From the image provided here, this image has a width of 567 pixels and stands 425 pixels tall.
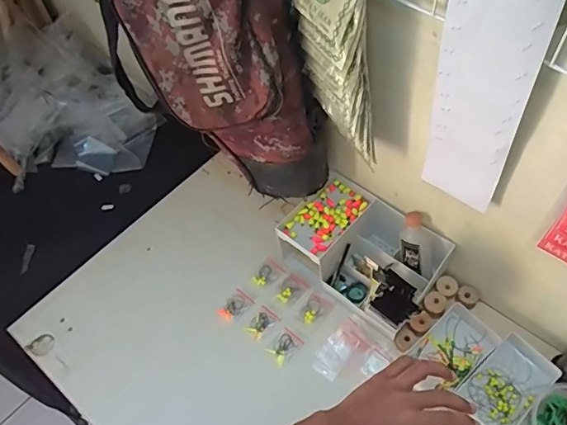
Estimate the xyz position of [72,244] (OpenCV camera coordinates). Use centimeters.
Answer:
(-35.5, 5.5, 83.2)

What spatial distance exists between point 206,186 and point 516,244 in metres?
0.545

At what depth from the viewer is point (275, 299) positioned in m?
0.749

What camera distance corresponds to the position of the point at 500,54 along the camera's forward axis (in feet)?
1.287

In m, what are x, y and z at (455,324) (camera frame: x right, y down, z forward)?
(0.260, 0.170, 0.690)

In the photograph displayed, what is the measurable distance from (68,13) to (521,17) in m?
0.965

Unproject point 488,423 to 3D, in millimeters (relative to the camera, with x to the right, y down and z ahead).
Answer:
(275, 284, 608)

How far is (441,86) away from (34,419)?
1.436 meters

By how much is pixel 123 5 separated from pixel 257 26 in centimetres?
13.4

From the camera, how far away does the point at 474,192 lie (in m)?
0.546

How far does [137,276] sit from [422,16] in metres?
0.603

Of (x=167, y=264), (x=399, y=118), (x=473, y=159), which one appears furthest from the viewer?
(x=167, y=264)

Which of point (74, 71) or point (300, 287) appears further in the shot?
point (74, 71)

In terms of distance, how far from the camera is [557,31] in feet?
1.172

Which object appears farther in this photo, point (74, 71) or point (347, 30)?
point (74, 71)

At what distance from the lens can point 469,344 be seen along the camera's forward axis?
2.211ft

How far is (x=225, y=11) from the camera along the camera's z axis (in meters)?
0.482

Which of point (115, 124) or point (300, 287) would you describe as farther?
point (115, 124)

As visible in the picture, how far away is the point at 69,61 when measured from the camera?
3.411ft

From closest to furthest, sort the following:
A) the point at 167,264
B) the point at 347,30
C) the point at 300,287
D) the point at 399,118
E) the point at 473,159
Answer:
the point at 347,30 < the point at 473,159 < the point at 399,118 < the point at 300,287 < the point at 167,264

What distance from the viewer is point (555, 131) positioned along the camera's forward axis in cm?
43.6

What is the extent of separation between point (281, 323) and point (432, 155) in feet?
1.127

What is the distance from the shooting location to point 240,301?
2.455ft
